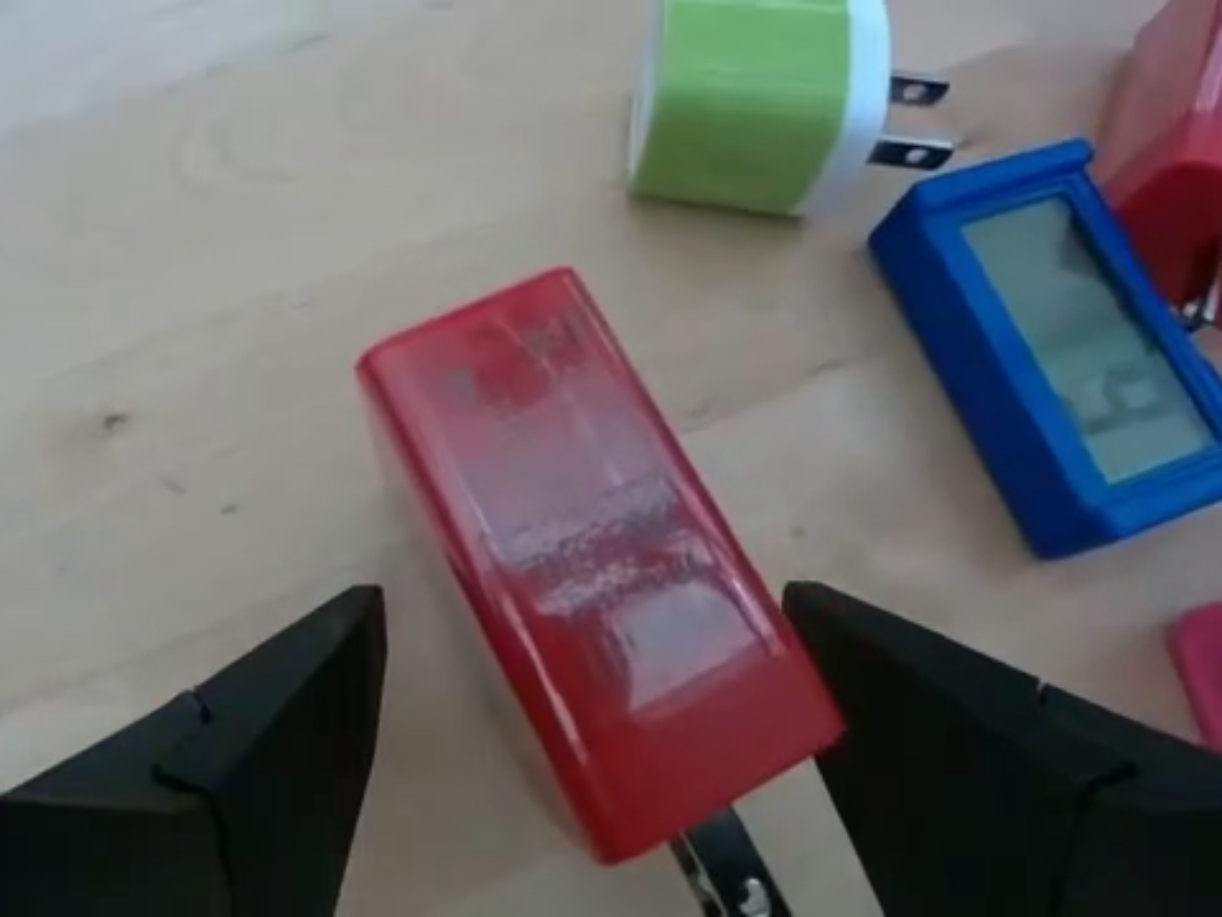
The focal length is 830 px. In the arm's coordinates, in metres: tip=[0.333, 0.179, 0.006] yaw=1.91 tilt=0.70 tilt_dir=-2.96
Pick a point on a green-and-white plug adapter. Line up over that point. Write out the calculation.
Green-and-white plug adapter: at (752, 100)
Going straight down, the gripper lands at: (579, 611)
Gap right in the image ≈ 0.026 m
Gap up in the image ≈ 0.073 m
Image right, in the arm's axes = (cos(yaw), sin(yaw)) = (cos(1.91), sin(1.91)) = (-0.333, 0.943)
Image up, in the arm's axes = (-sin(yaw), cos(yaw)) = (-0.943, -0.333)
Move = gap right * image right + gap up * image up = 0.026 * (-0.333, 0.943) + 0.073 * (-0.943, -0.333) = (-0.077, 0.000) m
New position = tip + move = (0.333, 0.179) + (-0.077, 0.000) = (0.256, 0.179) m
Length of the move = sqrt((-0.077)^2 + 0.000^2) = 0.077 m
Lined up before moving (within 0.02 m)? 0.077 >= 0.02, so no
